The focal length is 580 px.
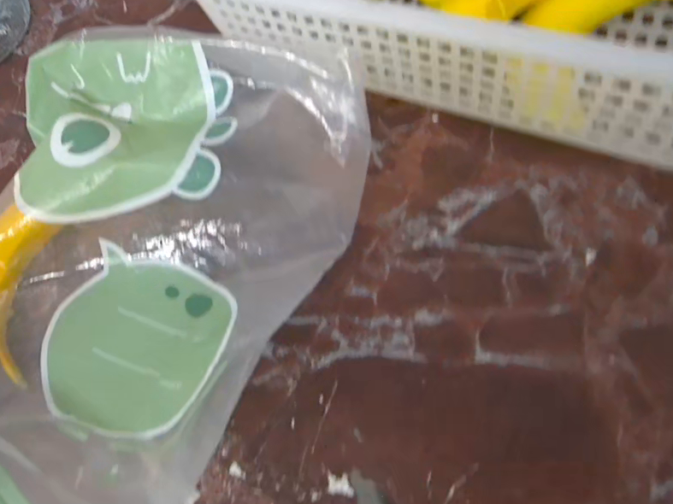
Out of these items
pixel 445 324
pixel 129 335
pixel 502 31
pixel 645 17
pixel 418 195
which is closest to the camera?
pixel 502 31

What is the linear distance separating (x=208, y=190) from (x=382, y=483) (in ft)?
0.518

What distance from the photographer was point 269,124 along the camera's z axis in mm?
341

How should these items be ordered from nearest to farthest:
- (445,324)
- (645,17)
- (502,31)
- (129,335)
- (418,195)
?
1. (502,31)
2. (129,335)
3. (445,324)
4. (418,195)
5. (645,17)

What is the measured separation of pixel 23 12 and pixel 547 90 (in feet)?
1.350

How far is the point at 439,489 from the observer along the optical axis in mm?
301

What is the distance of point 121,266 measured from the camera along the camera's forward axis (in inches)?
12.47

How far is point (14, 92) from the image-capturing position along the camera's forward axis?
42.7 centimetres

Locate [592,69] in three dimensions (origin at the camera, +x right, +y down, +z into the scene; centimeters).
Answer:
(9.6, -7.0, 26.9)

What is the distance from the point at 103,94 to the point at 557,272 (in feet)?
0.900

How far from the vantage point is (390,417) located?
31.5cm

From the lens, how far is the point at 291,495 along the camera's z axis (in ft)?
0.981

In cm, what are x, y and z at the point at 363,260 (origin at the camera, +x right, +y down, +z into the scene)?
(1.1, 0.4, 35.0)

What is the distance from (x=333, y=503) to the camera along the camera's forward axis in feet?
0.977

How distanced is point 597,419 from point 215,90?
0.241m

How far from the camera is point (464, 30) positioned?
0.280 m

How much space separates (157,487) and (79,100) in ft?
0.731

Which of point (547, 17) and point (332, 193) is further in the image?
point (547, 17)

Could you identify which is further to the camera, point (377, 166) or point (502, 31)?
point (377, 166)

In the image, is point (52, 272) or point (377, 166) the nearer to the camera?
point (52, 272)

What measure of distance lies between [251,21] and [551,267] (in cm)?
20.9

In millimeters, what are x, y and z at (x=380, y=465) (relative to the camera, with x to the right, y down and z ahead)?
(15, 93, 305)

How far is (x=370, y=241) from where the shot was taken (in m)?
0.355
